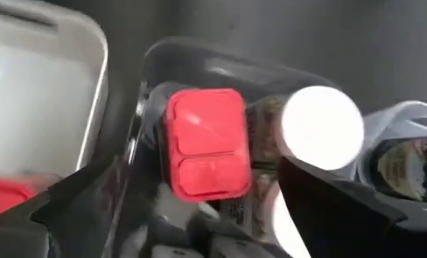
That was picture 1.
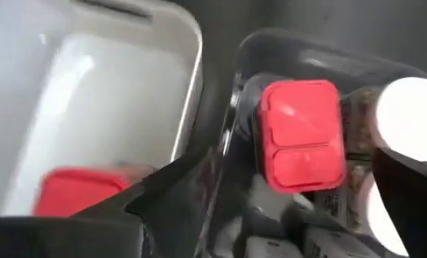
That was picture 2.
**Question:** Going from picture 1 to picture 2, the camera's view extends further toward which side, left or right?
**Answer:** left

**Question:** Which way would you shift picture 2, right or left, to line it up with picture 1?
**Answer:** left

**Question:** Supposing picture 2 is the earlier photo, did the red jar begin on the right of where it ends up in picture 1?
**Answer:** yes

